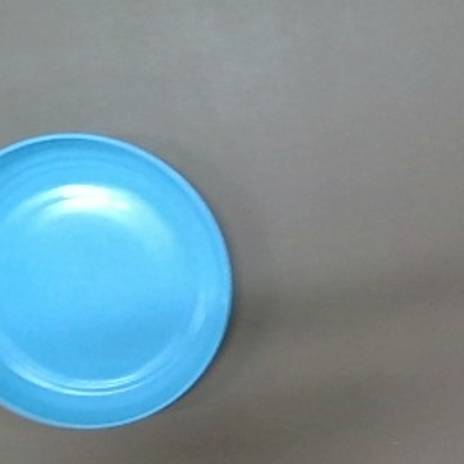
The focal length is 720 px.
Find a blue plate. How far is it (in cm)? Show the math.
Position in the image: (78, 274)
Opposite edges: (15, 408), (143, 152)
Apparent size = sqrt((143 - 15)**2 + (408 - 152)**2) = 286 px
Real size ~ 19.6 cm
Depth = focal length * real size / apparent size = 720 * 19.6 / 286 = 49.3 cm
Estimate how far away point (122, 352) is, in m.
0.504
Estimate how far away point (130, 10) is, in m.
0.461
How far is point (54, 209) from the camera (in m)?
0.481
